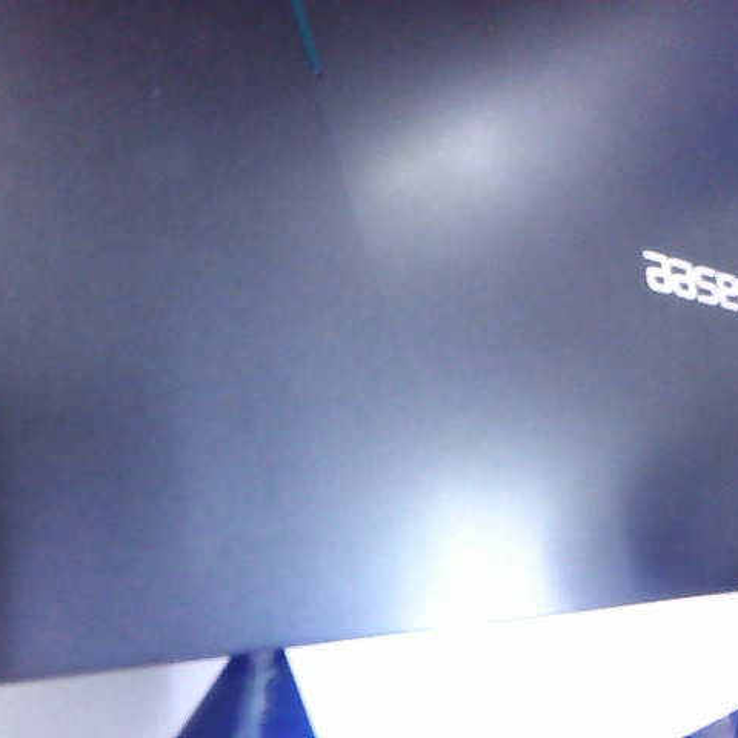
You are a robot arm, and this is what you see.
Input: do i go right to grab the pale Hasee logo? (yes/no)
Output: yes
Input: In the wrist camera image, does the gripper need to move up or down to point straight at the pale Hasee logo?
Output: Up, toward the pale Hasee logo.
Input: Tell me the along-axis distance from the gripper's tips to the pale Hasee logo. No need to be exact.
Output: 9 cm in the pointing direction.
